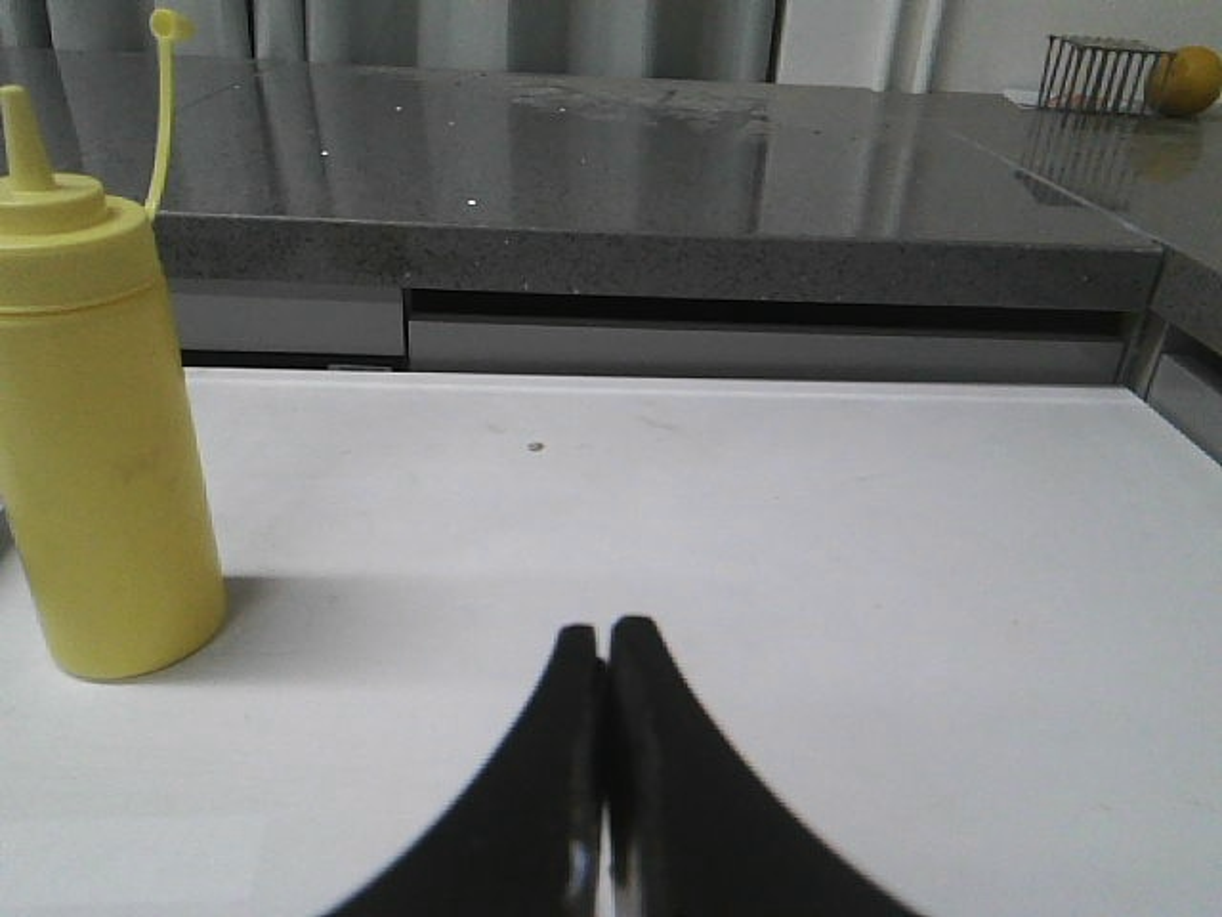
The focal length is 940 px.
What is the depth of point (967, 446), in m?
0.533
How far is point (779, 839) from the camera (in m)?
0.070
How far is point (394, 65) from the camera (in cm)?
108.6
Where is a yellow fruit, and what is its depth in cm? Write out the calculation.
Pixel: (1186, 81)
Edges: (1183, 48), (1183, 115)
Apparent size = 115 - 48 = 67 px
True size ≈ 6.6 cm
Distance = focal length × true size / apparent size = 940 × 6.6 / 67 = 92.6 cm
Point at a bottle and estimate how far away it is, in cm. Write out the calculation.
Pixel: (104, 497)
Edges: (74, 175), (126, 674)
Apparent size = √((126 - 74)² + (674 - 175)²) = 502 px
True size ≈ 17.3 cm
Distance = focal length × true size / apparent size = 940 × 17.3 / 502 = 32.4 cm
